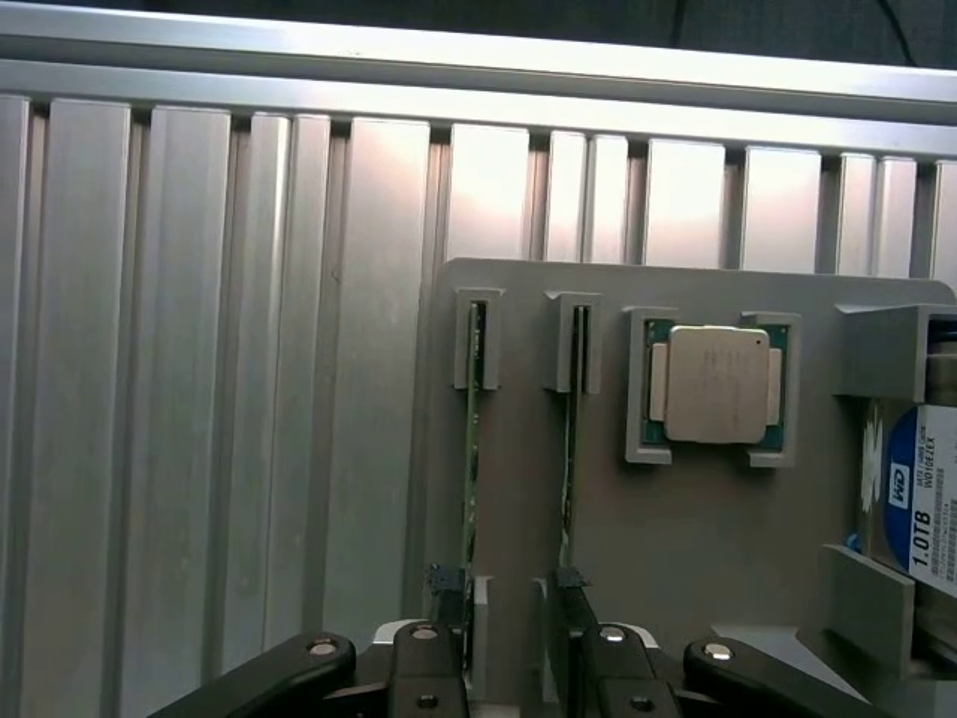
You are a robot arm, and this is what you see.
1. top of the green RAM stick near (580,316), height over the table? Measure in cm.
Roughly 4 cm
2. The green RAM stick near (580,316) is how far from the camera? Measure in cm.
Roughly 20 cm
